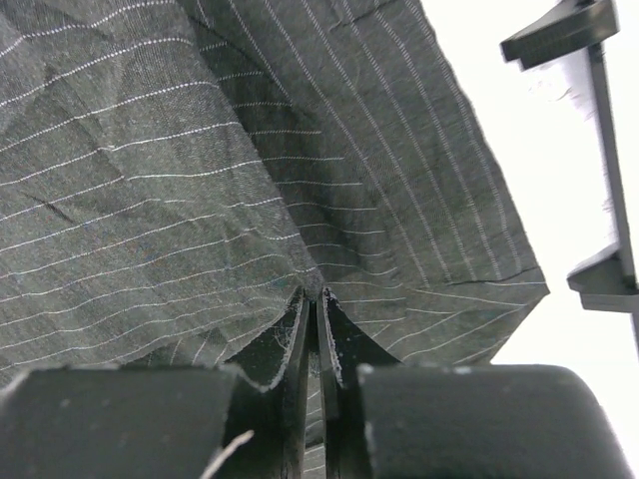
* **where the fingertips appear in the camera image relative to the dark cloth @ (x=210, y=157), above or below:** below
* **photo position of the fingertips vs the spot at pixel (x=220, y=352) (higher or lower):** higher
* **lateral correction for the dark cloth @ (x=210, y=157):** 3.9 cm left
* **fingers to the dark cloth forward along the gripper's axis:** 3.9 cm
